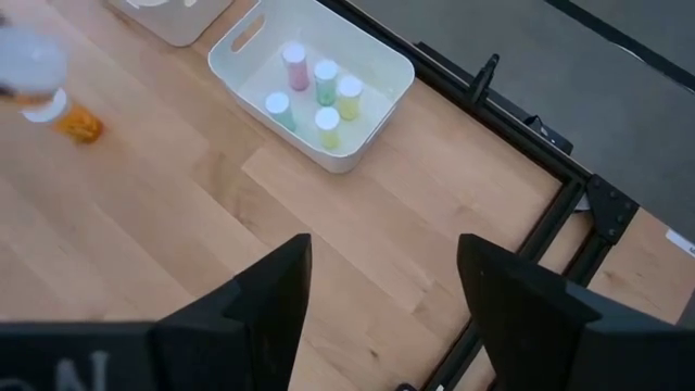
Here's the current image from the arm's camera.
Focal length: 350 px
For this image, determine the depth of the spot at pixel x=634, y=64. The depth is 57.8 inches.
How far does the spot at pixel x=513, y=256 lie from the point of view of this shot? About 3.4 inches.
Depth reading at the spot at pixel x=79, y=151? 16.7 inches.
Out of the spot at pixel x=436, y=62 and the spot at pixel x=631, y=40, which is closer in? That would be the spot at pixel x=436, y=62.
